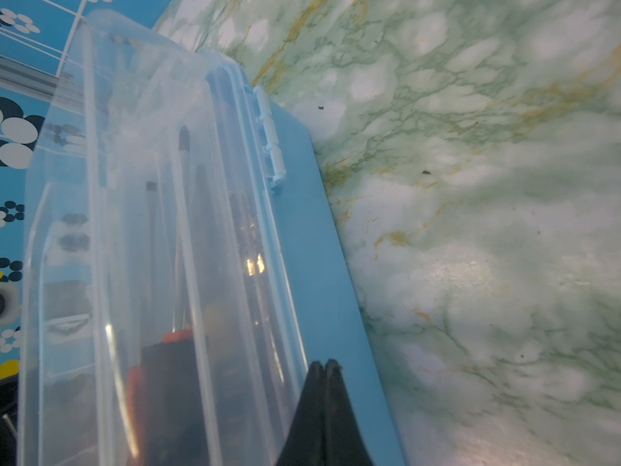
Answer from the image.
Question: Estimate the camera's range to the hinge seen at (269, 137). Use centimetres. Reply in plain English.
Answer: Somewhere near 11.5 centimetres.

Question: Depth to the surface at (510, 55), please. Use centimetres. Reply in plain English.
Answer: About 11.7 centimetres.

Question: What's the range from the camera to the surface at (322, 412), in centimetres? Reply in plain English.
Answer: That's 6.9 centimetres.

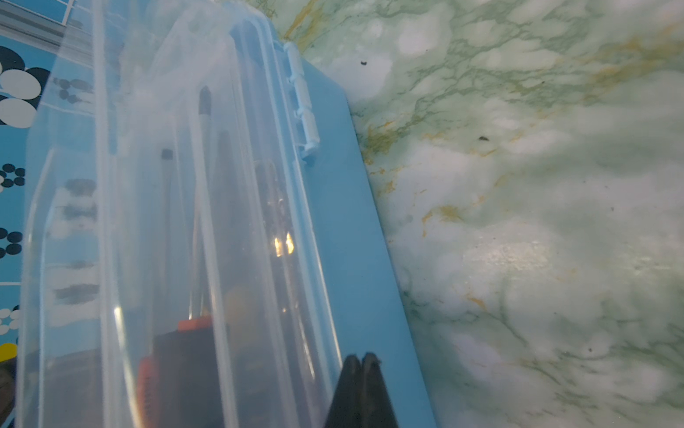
Question: Estimate the camera's range to the surface at (677, 77). Use centimetres. Reply in plain English.
Answer: Somewhere near 9.9 centimetres.

Question: Depth to the hinge seen at (301, 97), please. Use centimetres. Reply in plain English.
Answer: About 12.3 centimetres.

Question: What's the range from the camera to the surface at (654, 347), in centimetres? Reply in plain English.
Answer: That's 10.2 centimetres.

